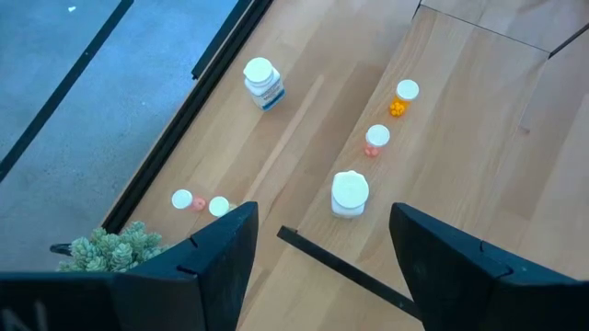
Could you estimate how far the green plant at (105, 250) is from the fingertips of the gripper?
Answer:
It's 338 millimeters.
